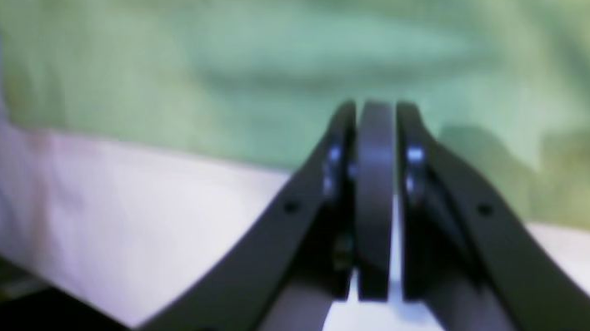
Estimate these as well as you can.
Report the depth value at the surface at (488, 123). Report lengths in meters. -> 0.160
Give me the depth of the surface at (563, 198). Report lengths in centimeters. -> 14.8
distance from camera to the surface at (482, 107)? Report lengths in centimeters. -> 16.1
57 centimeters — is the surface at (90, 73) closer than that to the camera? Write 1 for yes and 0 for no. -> 1
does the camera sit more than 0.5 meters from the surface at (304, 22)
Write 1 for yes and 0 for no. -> 0
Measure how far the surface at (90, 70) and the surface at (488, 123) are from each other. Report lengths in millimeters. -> 260
